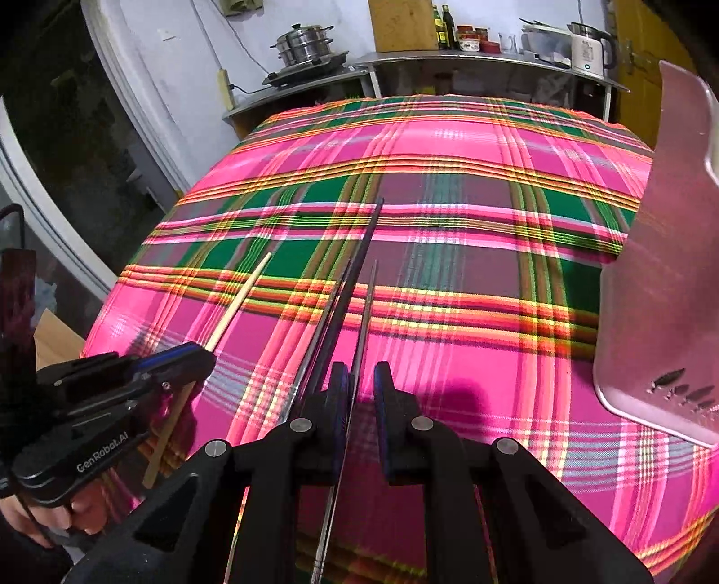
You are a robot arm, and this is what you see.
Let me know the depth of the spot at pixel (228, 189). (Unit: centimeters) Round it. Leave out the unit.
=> 30
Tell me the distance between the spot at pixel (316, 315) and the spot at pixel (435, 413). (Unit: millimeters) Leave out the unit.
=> 85
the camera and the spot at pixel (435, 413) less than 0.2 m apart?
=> Yes
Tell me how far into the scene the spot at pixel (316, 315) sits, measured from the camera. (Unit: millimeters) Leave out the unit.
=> 159
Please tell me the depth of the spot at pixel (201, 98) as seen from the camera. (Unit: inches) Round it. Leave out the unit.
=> 33
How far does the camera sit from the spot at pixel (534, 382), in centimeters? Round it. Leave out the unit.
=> 10
